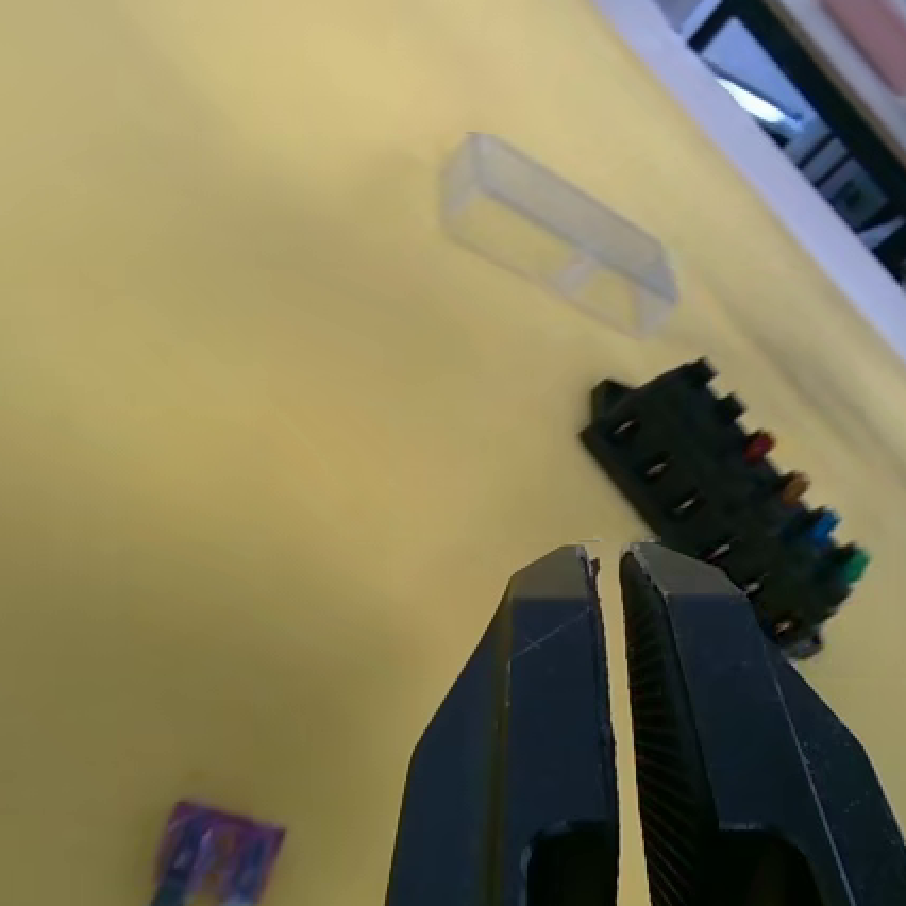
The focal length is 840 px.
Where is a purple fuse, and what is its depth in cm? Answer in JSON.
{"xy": [220, 864], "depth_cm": 13.1}
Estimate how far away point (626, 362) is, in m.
0.314
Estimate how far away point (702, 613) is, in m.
0.075
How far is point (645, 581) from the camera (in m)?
0.083
